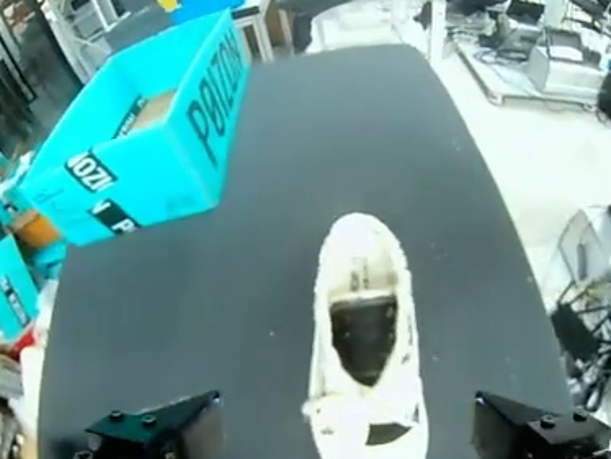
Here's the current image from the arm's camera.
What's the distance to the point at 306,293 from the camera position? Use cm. About 36.3 centimeters.
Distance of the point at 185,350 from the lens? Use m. About 0.355 meters.
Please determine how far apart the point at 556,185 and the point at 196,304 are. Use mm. About 1526 millimeters.
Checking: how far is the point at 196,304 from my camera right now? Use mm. About 386 millimeters.
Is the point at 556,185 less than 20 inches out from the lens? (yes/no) No.
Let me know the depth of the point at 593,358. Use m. About 0.713 meters.
